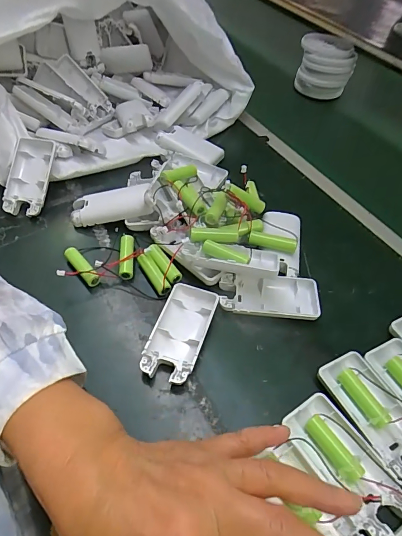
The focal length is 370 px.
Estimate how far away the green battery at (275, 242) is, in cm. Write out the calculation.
Edge pixels: (248, 236), (296, 247)
Physical size ≈ 5.2 cm
Size in pixels = √((296 - 248)² + (247 - 236)²) = 49 px
Distance from the camera = focal length · physical size / size in pixels = 370 · 5.2 / 49 = 39.3 cm
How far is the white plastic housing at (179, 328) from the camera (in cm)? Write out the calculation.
Edge pixels: (188, 285), (151, 378)
Physical size ≈ 9.1 cm
Size in pixels = √((188 - 151)² + (378 - 285)²) = 100 px
Distance from the camera = focal length · physical size / size in pixels = 370 · 9.1 / 100 = 33.7 cm
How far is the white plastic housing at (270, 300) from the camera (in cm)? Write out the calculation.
Edge pixels: (219, 297), (320, 305)
Physical size ≈ 10.0 cm
Size in pixels = √((320 - 219)² + (305 - 297)²) = 101 px
Distance from the camera = focal length · physical size / size in pixels = 370 · 10.0 / 101 = 36.6 cm
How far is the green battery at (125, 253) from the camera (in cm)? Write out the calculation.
Edge pixels: (126, 234), (125, 279)
Physical size ≈ 4.7 cm
Size in pixels = √((126 - 125)² + (279 - 234)²) = 45 px
Distance from the camera = focal length · physical size / size in pixels = 370 · 4.7 / 45 = 38.6 cm
